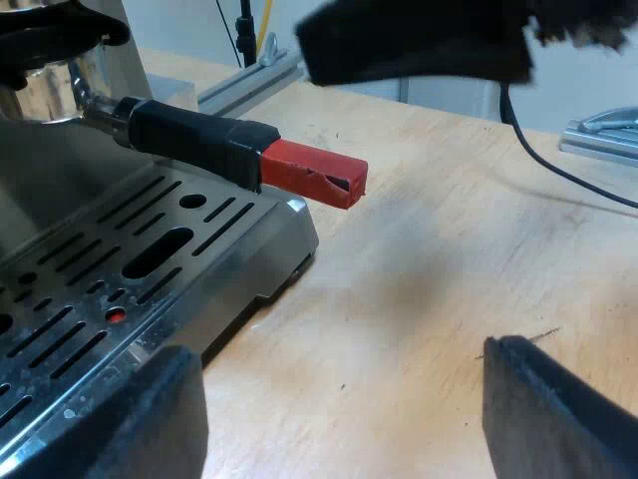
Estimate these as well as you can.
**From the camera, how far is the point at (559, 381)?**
about 9.5 centimeters

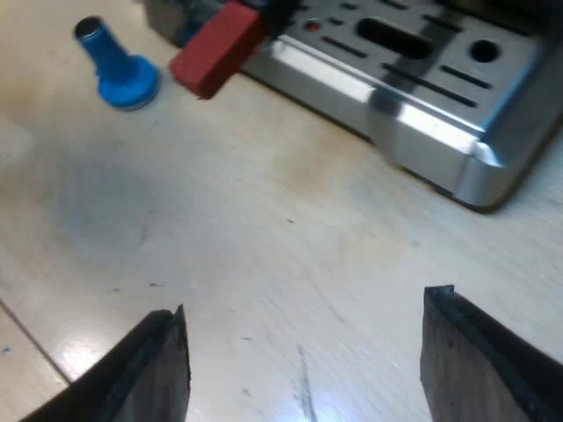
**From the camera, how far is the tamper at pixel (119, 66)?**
about 42.1 centimeters

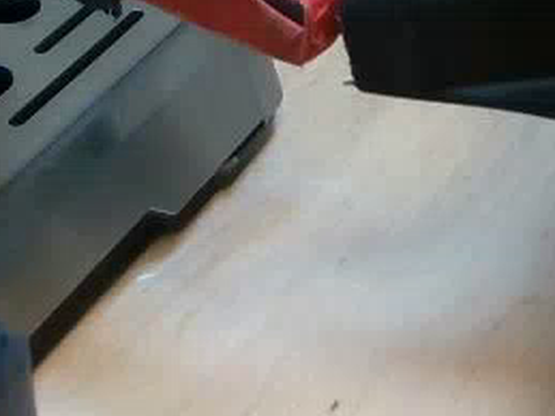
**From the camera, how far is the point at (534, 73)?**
about 24.3 centimeters

